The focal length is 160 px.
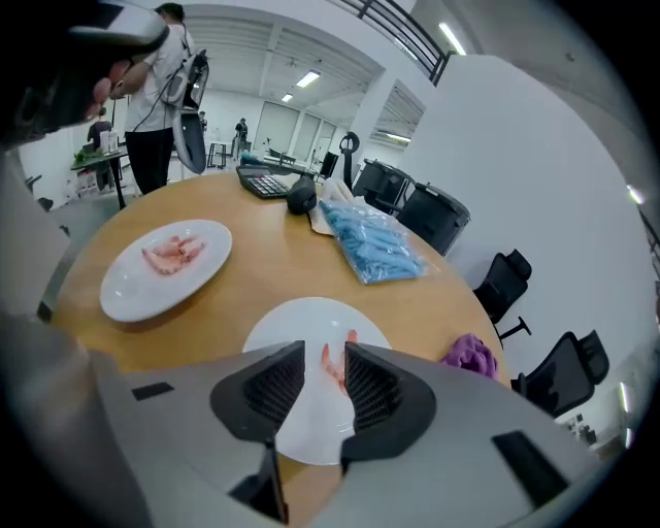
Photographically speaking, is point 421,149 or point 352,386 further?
point 421,149

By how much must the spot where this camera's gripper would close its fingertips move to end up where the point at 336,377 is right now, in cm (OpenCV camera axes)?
(1.6, 4.6, 1.6)

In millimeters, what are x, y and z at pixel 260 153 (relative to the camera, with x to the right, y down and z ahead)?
(-830, -1432, 1617)

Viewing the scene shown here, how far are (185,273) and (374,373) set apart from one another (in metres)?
0.194

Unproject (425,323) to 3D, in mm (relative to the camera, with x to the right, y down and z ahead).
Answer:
(165, 94, 226)

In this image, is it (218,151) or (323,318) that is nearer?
(323,318)

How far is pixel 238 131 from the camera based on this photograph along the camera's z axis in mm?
3704

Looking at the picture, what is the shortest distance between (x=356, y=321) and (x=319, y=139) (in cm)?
668.0

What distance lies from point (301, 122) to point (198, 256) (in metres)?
6.675

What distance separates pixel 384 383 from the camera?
0.065m

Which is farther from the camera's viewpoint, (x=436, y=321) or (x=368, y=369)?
(x=436, y=321)

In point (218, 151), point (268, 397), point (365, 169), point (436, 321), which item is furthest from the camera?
point (218, 151)

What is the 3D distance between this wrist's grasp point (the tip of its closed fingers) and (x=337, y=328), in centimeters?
5.7

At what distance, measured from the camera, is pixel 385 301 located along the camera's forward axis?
22.9 cm

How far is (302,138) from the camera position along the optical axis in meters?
4.781

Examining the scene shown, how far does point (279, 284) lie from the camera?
18.4cm

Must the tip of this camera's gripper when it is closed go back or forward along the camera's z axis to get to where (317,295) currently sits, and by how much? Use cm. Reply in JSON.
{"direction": "forward", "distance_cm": 8.6}

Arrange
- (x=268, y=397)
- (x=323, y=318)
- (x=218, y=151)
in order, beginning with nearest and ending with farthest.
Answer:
(x=268, y=397) → (x=323, y=318) → (x=218, y=151)

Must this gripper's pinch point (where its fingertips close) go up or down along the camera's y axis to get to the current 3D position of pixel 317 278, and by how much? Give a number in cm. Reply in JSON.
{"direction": "up", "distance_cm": 3.6}

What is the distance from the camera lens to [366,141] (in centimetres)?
181.8

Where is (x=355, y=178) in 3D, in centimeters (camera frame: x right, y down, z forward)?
(47.0, -144.3, 233.0)

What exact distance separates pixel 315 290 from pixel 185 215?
25.6 centimetres

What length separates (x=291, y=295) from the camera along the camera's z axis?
0.178 meters

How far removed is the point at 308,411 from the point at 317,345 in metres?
0.058

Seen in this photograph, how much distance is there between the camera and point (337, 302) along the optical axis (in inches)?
7.11

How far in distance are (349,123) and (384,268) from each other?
633.0 cm

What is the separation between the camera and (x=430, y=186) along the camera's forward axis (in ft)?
3.916
